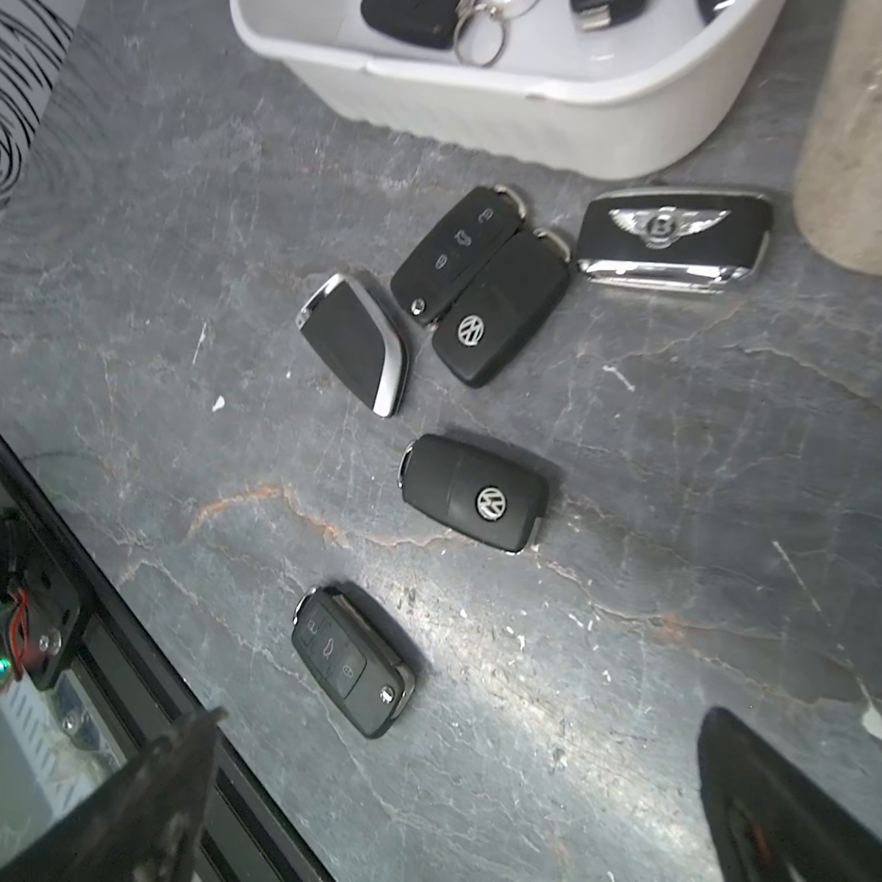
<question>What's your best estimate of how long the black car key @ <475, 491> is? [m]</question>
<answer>0.065m</answer>
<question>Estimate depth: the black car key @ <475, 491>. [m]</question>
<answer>0.203m</answer>
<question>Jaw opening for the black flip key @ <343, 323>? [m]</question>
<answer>0.038m</answer>
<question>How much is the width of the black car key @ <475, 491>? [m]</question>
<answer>0.033m</answer>
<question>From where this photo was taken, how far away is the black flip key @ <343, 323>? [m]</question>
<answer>0.249m</answer>
